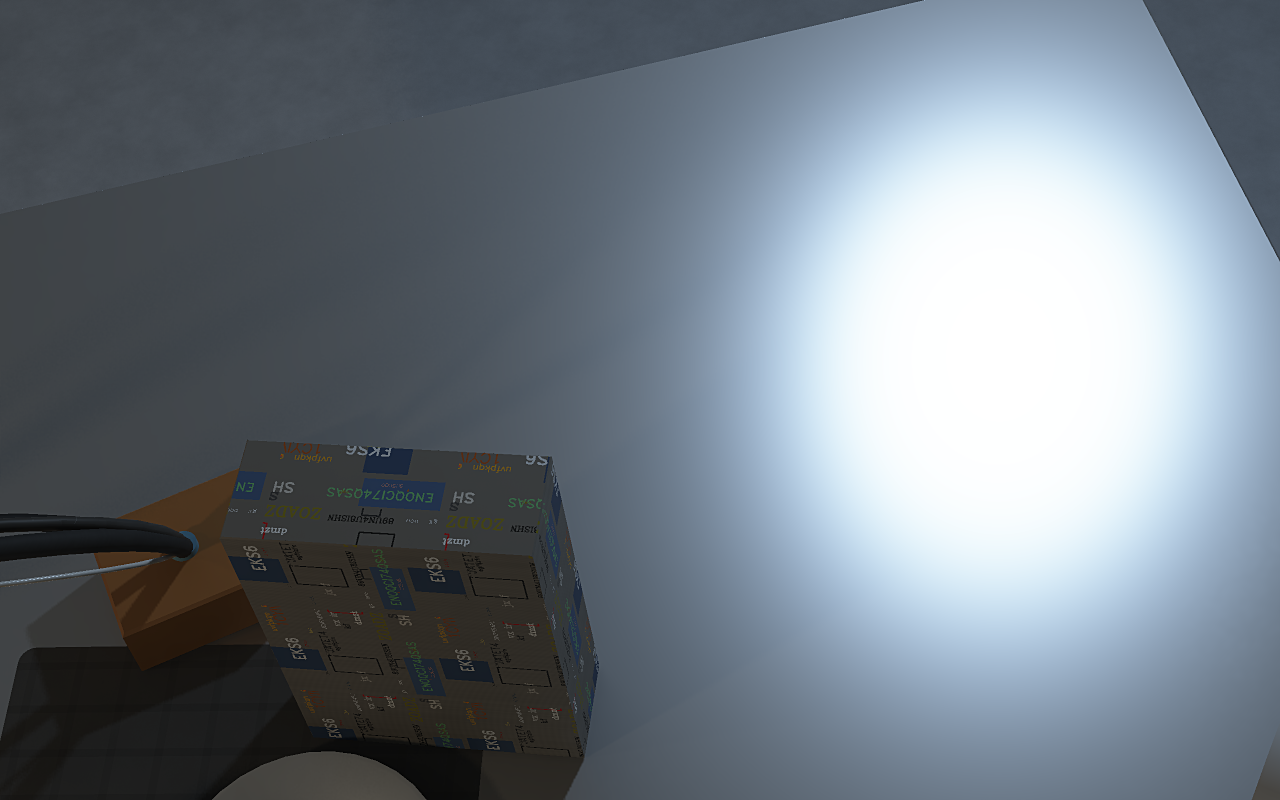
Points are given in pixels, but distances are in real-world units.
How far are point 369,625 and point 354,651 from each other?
34 millimetres

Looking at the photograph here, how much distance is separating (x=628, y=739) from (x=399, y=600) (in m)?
0.202

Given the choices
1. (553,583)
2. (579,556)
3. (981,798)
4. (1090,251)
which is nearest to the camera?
(553,583)

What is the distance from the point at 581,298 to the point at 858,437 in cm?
21.9

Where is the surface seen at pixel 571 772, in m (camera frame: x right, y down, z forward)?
(-0.040, 0.217, 1.277)

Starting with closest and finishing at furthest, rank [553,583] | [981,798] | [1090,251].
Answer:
[553,583]
[981,798]
[1090,251]

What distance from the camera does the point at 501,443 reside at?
141.8 centimetres

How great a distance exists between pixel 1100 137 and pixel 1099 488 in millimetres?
292

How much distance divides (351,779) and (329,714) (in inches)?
1.56

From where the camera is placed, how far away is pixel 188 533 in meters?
1.339

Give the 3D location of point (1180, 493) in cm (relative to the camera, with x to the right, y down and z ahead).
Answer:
(33.3, 5.8, 134.8)

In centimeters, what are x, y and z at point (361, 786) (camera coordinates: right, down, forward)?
(-16.1, 22.4, 127.0)

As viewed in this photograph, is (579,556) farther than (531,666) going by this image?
Yes

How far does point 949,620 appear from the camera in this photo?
4.303 ft

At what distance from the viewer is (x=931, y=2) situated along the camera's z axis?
1.613 metres

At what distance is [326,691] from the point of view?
4.110ft

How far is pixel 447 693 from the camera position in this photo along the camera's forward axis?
1235 millimetres

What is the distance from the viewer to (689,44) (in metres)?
2.765

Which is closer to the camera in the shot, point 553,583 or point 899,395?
point 553,583

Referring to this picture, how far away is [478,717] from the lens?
49.41 inches

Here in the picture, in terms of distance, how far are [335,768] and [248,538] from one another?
0.211 metres

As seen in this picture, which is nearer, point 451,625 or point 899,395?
point 451,625

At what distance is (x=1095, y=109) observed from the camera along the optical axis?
153.7 centimetres
